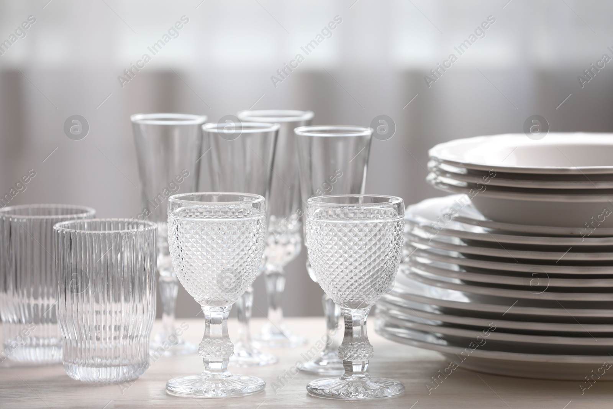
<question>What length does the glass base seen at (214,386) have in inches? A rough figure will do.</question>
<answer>3</answer>
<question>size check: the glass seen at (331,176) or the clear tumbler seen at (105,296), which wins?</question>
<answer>glass</answer>
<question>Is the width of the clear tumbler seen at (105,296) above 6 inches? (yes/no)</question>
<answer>no</answer>
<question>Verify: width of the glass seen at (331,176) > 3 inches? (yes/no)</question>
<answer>no</answer>
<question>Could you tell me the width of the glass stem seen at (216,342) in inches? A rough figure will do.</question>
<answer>1</answer>
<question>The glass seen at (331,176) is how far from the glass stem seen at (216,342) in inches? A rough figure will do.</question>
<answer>7</answer>
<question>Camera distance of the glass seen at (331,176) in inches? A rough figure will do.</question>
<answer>37</answer>
